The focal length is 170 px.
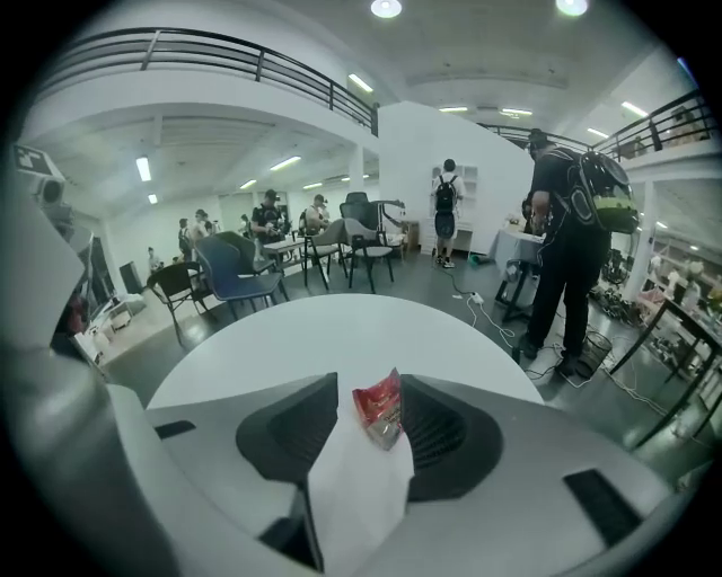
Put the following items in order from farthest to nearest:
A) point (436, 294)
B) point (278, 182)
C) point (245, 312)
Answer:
point (278, 182), point (436, 294), point (245, 312)

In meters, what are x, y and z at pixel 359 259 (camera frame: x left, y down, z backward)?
(0.070, -0.572, -3.157)

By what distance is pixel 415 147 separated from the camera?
3.27 m

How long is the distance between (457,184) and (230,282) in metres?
3.52

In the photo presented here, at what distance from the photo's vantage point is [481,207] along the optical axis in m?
3.10

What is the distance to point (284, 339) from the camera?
0.925 ft

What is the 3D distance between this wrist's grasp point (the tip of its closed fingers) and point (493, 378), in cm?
22.5

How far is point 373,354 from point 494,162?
459.6 centimetres

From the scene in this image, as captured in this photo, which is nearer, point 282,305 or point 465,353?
point 465,353

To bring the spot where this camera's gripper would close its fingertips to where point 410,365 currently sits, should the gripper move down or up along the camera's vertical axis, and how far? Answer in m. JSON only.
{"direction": "down", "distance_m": 0.060}

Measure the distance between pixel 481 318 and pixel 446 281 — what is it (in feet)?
3.09

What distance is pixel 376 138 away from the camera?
3.54m

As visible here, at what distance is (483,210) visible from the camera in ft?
10.14

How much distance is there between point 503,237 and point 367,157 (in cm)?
427.8

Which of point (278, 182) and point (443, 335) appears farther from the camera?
point (278, 182)

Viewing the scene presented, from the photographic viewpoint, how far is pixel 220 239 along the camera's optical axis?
1122mm

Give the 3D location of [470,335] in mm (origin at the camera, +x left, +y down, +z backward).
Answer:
(-192, 80, -269)

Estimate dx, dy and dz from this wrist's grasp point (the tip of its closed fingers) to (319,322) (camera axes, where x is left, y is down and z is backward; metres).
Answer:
(0.076, 0.010, -0.213)

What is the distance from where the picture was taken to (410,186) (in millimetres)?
3750

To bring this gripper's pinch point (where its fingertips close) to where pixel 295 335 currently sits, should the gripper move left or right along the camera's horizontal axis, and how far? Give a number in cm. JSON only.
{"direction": "left", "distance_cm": 11.6}

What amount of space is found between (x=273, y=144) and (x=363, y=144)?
207.7 cm

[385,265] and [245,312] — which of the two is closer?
[245,312]

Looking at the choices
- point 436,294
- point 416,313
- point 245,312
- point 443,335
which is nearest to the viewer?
point 443,335

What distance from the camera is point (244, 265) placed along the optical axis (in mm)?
1377

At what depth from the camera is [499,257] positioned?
1.38 metres

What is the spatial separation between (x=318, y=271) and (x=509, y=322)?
8.831 ft

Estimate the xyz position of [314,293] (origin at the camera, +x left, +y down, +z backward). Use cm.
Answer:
(59.3, 4.1, -201.8)
